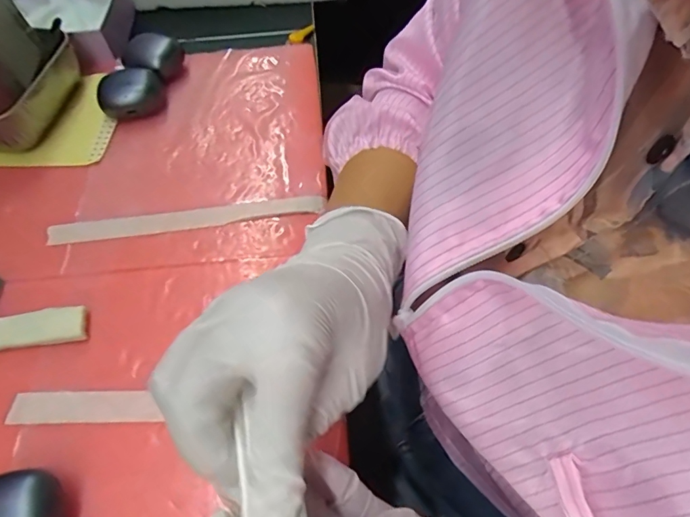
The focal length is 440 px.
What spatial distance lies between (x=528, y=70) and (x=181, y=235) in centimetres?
26.8

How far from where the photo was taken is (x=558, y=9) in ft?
0.631

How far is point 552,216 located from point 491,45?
90mm

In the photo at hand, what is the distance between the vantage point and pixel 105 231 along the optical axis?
35.2 cm

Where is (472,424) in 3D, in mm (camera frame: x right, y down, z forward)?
(52, 68, 183)

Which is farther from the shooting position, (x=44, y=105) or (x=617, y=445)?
(x=44, y=105)

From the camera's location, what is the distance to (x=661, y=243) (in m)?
0.169

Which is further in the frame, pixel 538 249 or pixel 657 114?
pixel 538 249

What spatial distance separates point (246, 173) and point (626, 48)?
0.972 ft

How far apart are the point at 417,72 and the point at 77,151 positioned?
320 millimetres

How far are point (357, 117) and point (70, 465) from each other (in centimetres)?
28.3

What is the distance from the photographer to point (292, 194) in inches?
14.74

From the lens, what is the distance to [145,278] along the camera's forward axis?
0.330 metres

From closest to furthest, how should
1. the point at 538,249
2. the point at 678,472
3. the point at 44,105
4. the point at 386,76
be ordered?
the point at 678,472, the point at 538,249, the point at 386,76, the point at 44,105

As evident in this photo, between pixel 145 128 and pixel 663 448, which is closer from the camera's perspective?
pixel 663 448

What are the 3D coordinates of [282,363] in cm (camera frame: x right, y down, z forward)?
(-2.2, 3.6, 15.5)

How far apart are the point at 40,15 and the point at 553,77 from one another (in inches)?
20.29

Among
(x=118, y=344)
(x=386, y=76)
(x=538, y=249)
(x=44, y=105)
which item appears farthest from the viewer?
(x=44, y=105)

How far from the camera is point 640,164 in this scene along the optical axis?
0.170 meters

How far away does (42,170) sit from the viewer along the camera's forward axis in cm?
39.1

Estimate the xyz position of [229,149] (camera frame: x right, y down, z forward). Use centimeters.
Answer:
(-10.4, -9.9, 40.3)

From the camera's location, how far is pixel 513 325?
0.177 metres

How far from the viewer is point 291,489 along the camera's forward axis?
14.7 cm
